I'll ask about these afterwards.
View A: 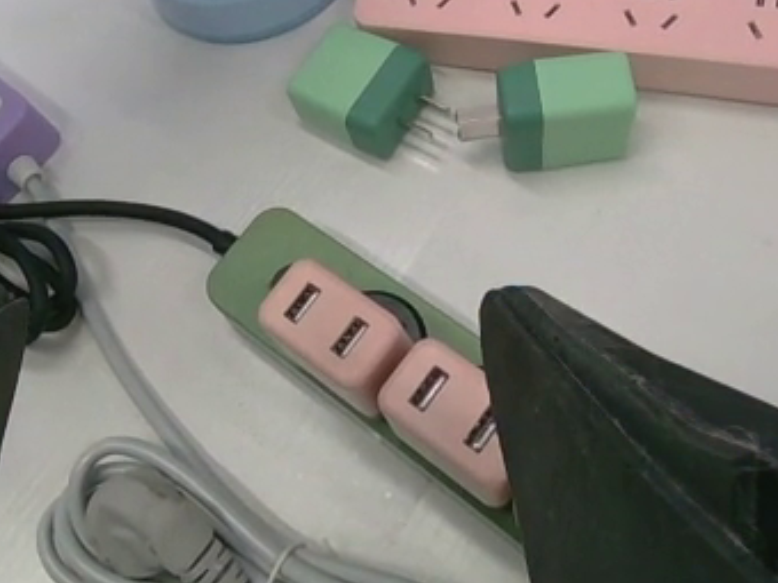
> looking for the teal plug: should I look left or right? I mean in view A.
Right.
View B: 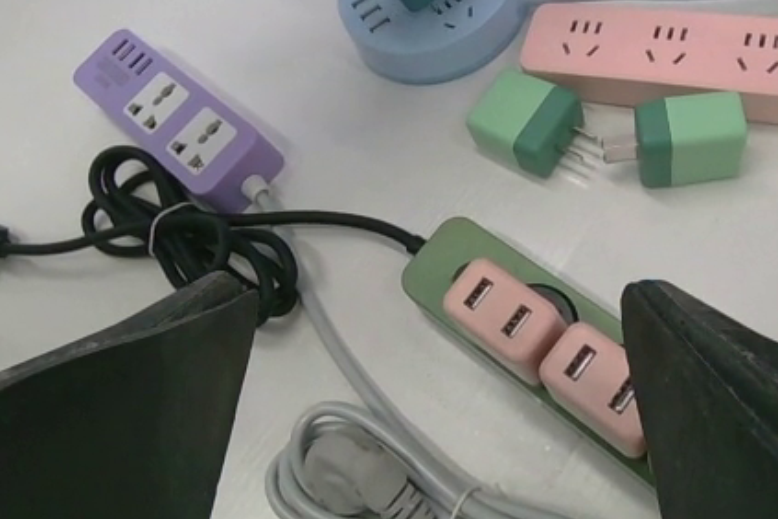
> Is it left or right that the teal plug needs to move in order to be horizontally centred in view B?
Left.
